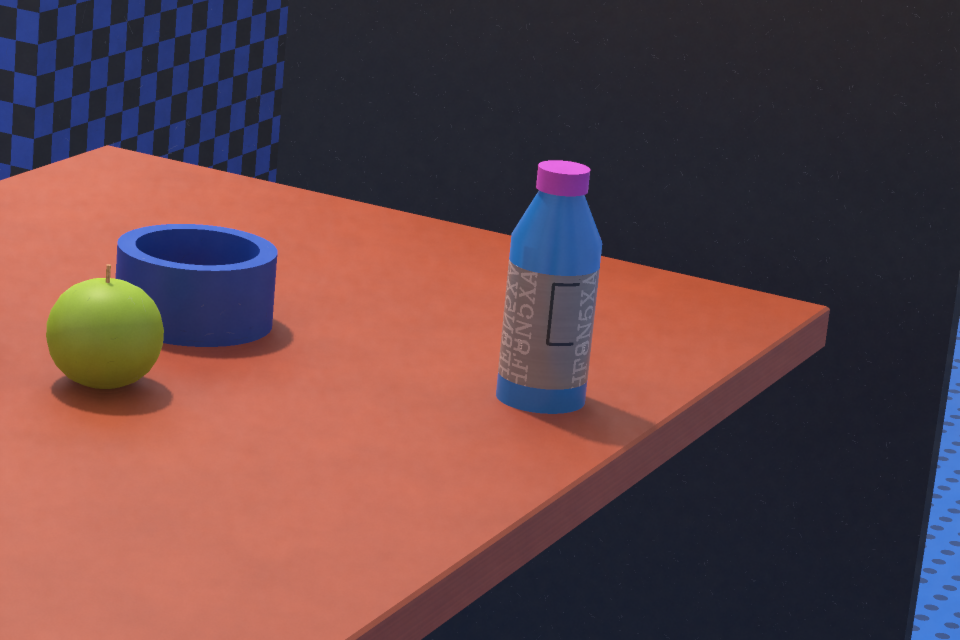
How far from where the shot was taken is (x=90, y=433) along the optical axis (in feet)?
5.04

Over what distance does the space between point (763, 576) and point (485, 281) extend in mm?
519

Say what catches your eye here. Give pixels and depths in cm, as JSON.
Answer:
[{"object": "bottle", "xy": [551, 296], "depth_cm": 161.2}]

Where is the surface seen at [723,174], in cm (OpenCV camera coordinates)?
(19.1, -11.4, 221.0)

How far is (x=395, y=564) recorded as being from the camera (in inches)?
55.15

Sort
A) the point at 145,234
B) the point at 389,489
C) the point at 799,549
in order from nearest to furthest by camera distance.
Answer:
the point at 389,489 < the point at 145,234 < the point at 799,549

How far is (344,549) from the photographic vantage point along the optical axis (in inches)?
55.64

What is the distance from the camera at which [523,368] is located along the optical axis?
1629mm

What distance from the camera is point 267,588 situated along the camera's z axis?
4.456 feet

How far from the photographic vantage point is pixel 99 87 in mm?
3209

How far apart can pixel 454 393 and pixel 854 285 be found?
615 millimetres

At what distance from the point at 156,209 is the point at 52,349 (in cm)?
38.9

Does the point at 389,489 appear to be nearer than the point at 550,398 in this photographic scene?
Yes

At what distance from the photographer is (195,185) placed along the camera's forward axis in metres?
2.03

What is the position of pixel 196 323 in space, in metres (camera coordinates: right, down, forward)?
(-0.170, 0.002, 1.686)

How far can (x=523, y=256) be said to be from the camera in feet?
5.29

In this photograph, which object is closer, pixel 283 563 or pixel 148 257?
pixel 283 563

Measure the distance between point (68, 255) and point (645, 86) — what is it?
1.864ft
